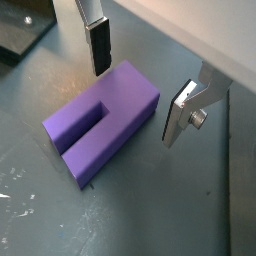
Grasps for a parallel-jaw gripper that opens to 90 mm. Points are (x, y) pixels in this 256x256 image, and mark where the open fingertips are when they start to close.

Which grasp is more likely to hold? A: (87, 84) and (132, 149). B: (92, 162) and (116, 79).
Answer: A

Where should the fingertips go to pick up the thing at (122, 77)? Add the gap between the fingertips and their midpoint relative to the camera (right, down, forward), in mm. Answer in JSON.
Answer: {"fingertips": [[86, 83], [130, 153]], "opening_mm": 82, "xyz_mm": [-19, -10, 159]}

